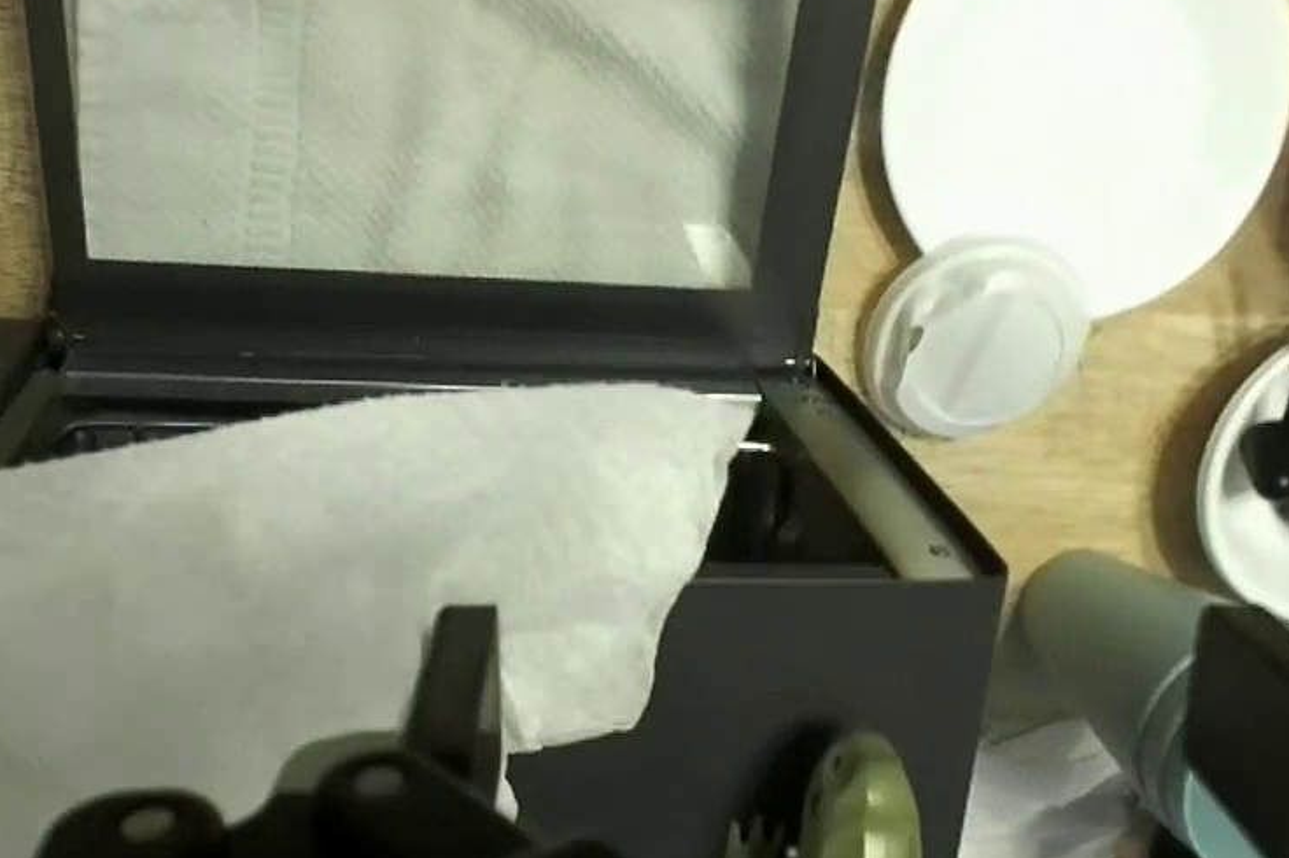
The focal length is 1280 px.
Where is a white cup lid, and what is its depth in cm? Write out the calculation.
Pixel: (983, 342)
Edges: (932, 252), (1016, 420)
Size in the image = sqrt((1016 - 932)**2 + (420 - 252)**2) = 188 px
True size ~ 8.0 cm
Distance from the camera = focal length * true size / size in the image = 1280 * 8.0 / 188 = 54.5 cm
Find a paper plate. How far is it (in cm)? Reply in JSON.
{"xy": [1091, 69], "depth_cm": 51.2}
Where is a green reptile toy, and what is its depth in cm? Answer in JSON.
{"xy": [860, 830], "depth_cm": 32.2}
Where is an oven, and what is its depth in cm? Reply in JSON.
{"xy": [827, 648], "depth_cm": 34.5}
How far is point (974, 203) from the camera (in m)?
0.521
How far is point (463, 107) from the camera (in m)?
0.479
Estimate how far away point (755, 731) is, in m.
0.350
